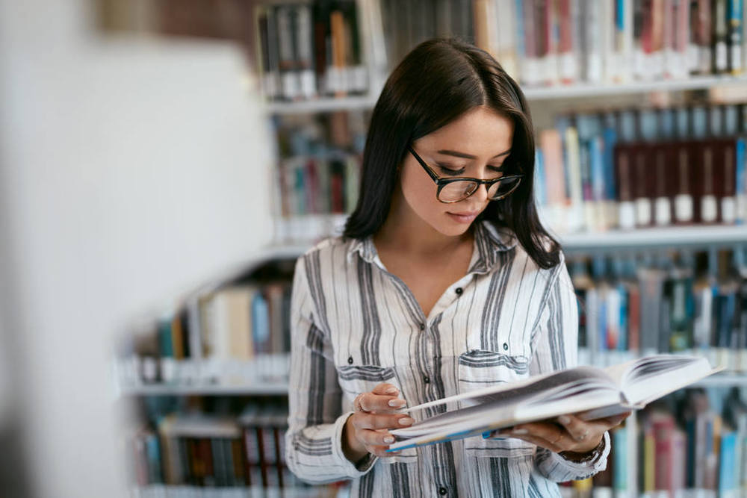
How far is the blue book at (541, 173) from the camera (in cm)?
189.6
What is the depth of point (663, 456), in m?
1.916
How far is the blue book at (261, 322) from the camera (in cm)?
202.5
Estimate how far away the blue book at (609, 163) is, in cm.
187.3
